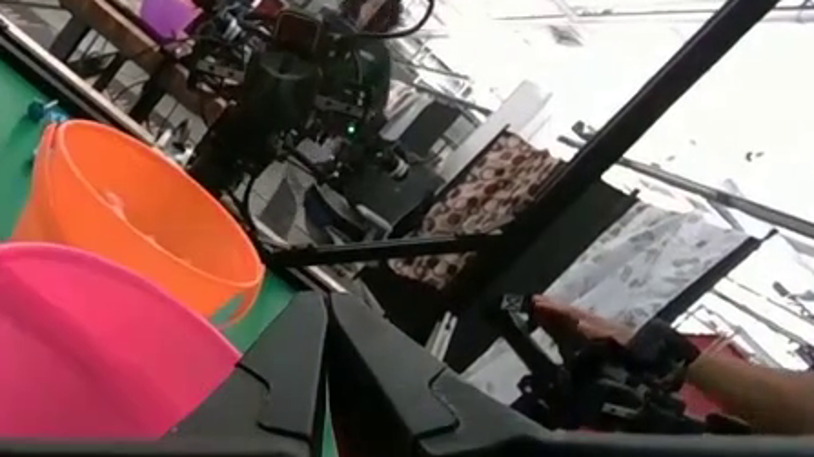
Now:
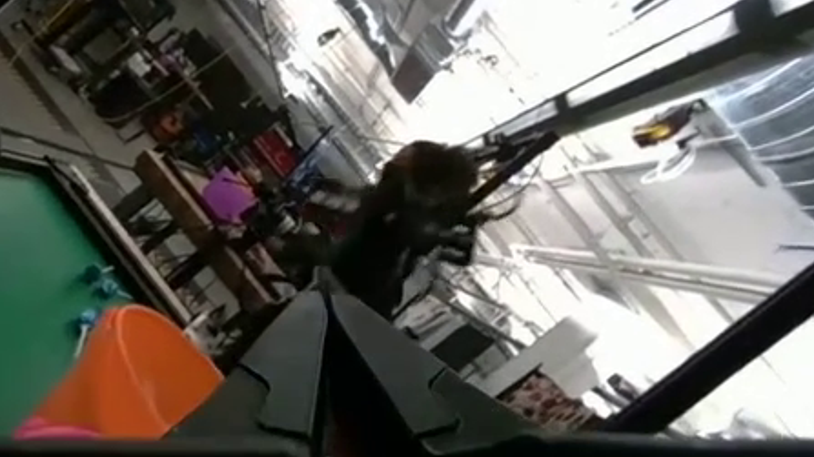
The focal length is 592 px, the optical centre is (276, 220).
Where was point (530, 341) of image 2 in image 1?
[496, 106]
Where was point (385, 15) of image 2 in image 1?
out of view
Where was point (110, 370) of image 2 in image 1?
[63, 183]
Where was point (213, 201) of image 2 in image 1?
[153, 20]
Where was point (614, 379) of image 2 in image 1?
[578, 126]
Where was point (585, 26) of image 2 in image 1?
out of view
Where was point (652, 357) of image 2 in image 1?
[613, 98]
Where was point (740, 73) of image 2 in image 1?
out of view
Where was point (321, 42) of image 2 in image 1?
out of view
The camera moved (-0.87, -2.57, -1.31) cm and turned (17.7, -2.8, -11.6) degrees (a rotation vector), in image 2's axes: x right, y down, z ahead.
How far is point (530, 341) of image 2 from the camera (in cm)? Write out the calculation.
In image 1: (496, 106)
Lens distortion: small
Corrected for the turn = (496, 106) rotated by (-17.7, 2.8, 11.6) degrees = (530, 340)
Shift in y = 340 − 341 = -1 px, too small to triangulate
Depth by eye ≈ 469.7 cm
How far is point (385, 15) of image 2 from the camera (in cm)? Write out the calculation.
In image 1: out of view, so can't triangulate
Depth by eye ≈ 452.1 cm
